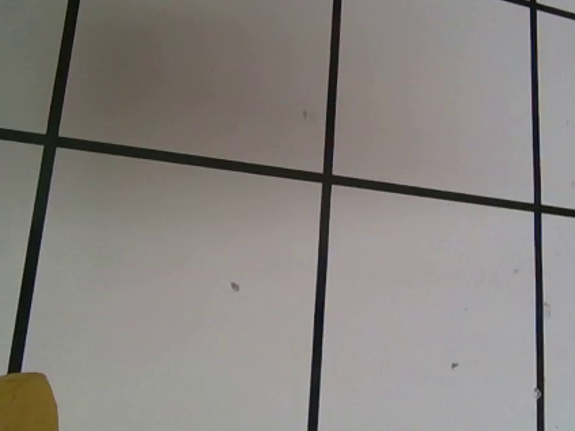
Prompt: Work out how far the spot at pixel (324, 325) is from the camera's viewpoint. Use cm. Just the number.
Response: 20.1

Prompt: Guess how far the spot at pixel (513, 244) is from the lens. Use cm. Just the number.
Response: 22.8

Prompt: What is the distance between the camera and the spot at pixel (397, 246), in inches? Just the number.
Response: 8.4

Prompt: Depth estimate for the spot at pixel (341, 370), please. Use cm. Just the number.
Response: 20.0

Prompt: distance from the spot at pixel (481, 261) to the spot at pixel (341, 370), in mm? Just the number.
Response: 76

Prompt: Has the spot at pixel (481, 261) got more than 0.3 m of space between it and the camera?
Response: Nope

